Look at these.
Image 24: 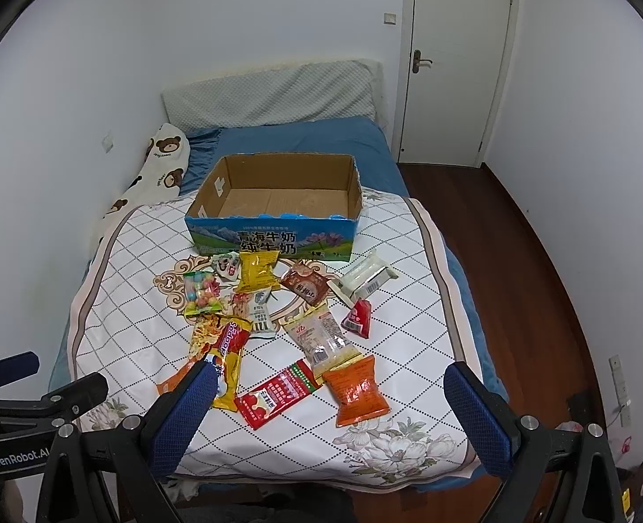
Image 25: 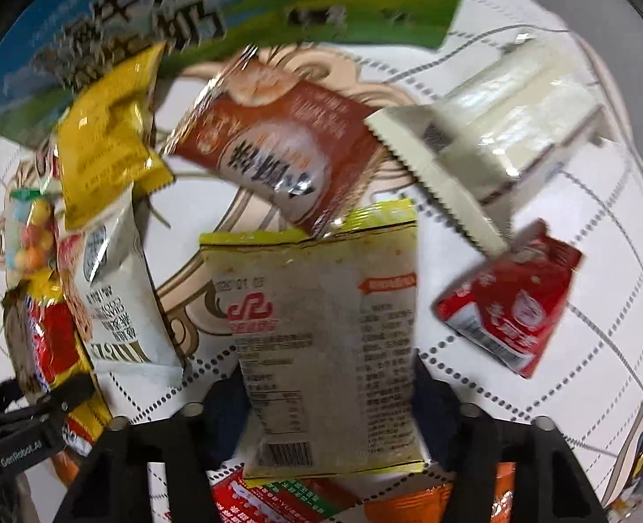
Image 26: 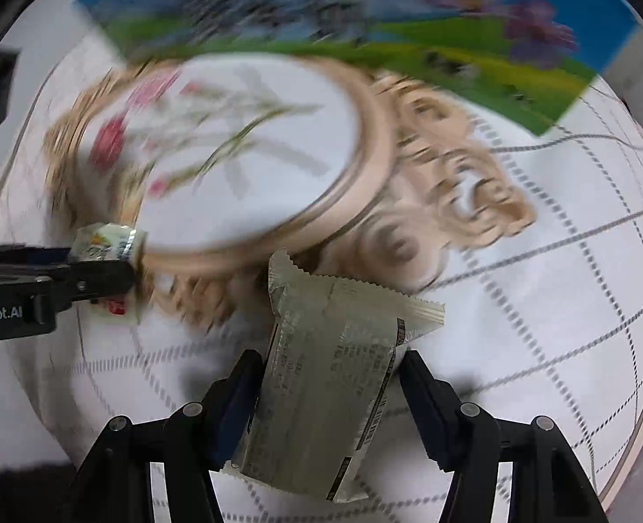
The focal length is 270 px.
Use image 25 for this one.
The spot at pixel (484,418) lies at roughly 0.06m from the camera.
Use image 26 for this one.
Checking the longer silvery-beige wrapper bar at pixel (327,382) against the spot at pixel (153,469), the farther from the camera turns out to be the spot at pixel (153,469).
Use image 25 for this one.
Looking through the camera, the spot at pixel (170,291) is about 0.12m away.
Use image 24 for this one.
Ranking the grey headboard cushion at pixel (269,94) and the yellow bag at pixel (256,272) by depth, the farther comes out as the grey headboard cushion.
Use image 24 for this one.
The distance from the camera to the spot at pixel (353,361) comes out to 0.44m.
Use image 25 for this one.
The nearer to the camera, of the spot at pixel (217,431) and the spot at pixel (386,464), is the spot at pixel (217,431).
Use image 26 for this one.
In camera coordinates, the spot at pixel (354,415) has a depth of 0.08m.
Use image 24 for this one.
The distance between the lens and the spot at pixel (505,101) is 1.62m.
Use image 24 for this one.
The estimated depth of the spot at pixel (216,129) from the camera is 1.75m.
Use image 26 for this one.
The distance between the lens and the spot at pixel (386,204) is 0.10m.
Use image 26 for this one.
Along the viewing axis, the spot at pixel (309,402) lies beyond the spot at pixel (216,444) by 0.03m.
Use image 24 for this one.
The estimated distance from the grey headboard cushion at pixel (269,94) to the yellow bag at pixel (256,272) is 1.67m.
